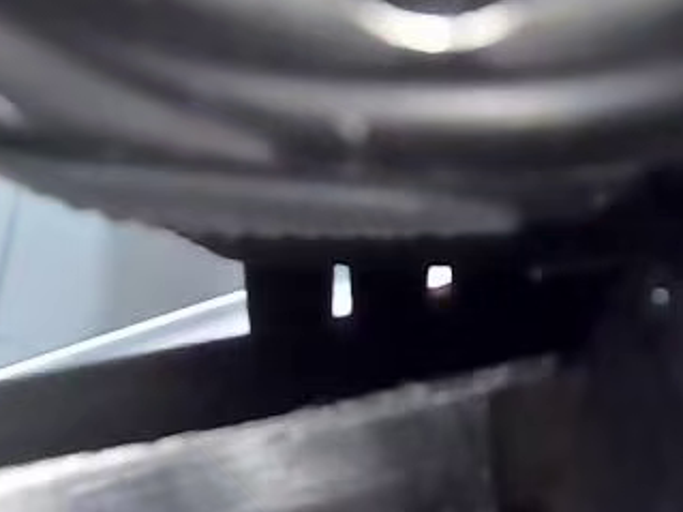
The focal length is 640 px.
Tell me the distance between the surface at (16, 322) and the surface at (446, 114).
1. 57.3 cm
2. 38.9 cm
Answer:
2. 38.9 cm
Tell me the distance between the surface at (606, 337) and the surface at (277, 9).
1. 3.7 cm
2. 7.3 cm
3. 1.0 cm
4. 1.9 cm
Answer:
1. 3.7 cm
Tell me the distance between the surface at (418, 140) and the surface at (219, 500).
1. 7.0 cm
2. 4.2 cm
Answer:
2. 4.2 cm
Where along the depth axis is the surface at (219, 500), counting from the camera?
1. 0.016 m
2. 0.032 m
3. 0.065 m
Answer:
3. 0.065 m
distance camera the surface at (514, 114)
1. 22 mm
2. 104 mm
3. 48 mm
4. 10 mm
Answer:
3. 48 mm
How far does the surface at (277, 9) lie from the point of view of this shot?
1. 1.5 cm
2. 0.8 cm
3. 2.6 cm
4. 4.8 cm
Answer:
4. 4.8 cm
